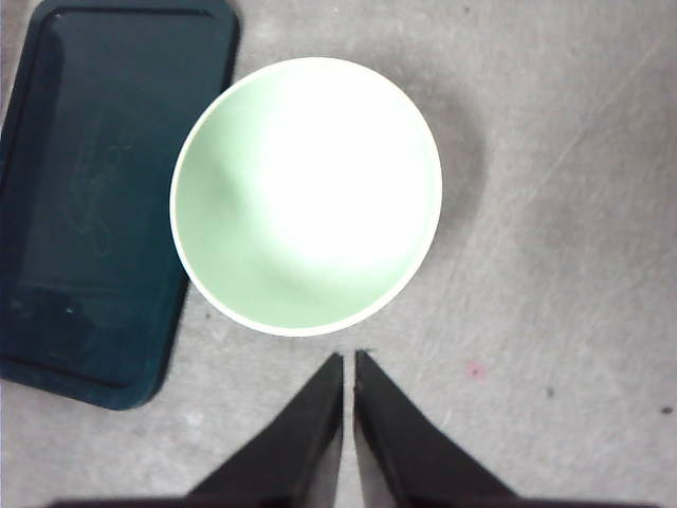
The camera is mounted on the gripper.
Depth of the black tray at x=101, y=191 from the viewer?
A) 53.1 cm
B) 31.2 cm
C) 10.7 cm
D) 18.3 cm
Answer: B)
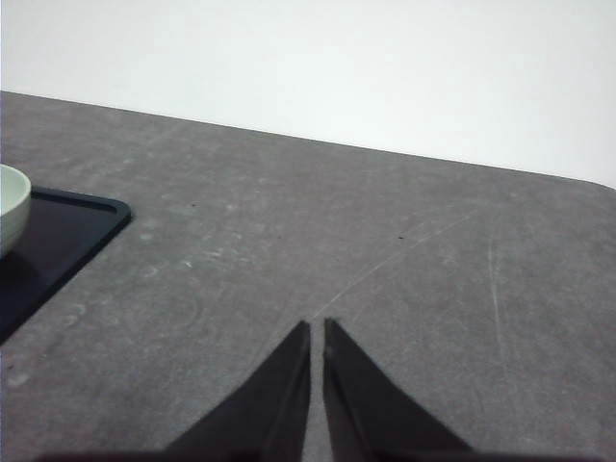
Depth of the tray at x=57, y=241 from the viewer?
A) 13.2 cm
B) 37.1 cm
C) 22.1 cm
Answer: B)
